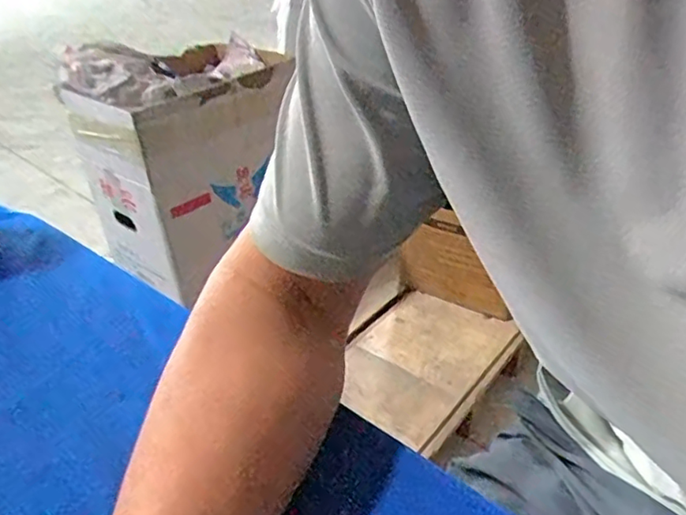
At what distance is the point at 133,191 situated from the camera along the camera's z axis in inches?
47.54

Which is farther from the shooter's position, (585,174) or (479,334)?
(479,334)

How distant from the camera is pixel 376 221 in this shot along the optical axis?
301 mm

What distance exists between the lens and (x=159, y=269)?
1304mm

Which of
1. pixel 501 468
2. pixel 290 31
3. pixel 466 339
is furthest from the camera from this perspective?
pixel 290 31

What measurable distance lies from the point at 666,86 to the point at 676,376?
0.401 feet

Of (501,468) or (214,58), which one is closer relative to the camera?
(501,468)

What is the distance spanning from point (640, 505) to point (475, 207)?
0.22 metres

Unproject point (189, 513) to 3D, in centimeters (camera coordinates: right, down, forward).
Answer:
(-6.2, 10.2, 24.0)

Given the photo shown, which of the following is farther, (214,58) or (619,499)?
(214,58)

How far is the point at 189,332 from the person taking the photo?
12.60 inches

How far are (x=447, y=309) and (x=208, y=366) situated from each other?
1.10 meters

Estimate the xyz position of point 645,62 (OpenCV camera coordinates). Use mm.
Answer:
(107, -69, 213)

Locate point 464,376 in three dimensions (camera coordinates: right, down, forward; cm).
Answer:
(24.2, 23.7, 119.7)

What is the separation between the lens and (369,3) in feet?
0.82

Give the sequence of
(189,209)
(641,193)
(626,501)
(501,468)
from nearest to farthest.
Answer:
(641,193)
(626,501)
(501,468)
(189,209)

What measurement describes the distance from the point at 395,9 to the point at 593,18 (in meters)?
0.08

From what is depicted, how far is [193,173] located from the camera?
110.5cm

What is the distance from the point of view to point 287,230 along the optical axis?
312 millimetres

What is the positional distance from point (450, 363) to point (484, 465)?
0.80 m

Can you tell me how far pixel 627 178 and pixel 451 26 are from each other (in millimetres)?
94

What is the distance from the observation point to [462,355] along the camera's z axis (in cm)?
125.1

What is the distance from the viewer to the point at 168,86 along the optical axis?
4.142 feet
